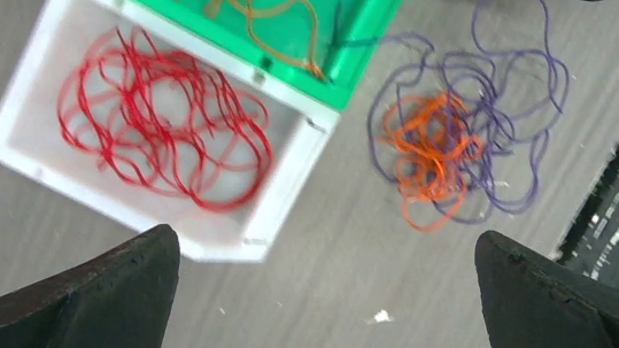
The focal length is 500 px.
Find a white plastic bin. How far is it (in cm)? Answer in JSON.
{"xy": [223, 237], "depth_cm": 33.6}
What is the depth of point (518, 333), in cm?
11.2
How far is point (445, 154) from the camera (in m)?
0.38
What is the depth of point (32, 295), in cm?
9.1
